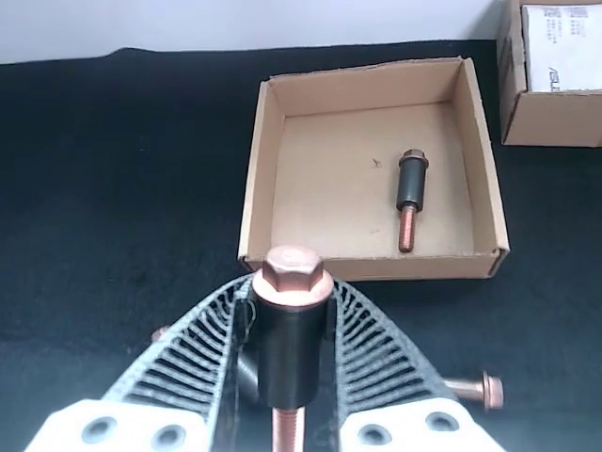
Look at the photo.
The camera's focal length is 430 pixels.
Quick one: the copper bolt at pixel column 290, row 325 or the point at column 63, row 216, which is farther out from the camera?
The point at column 63, row 216.
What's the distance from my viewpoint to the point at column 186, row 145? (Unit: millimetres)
379 mm.
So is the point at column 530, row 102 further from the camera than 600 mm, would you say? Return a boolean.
False
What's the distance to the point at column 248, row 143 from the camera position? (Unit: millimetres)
366 mm.
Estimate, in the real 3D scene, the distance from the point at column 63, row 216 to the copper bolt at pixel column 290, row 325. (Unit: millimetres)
318 mm.
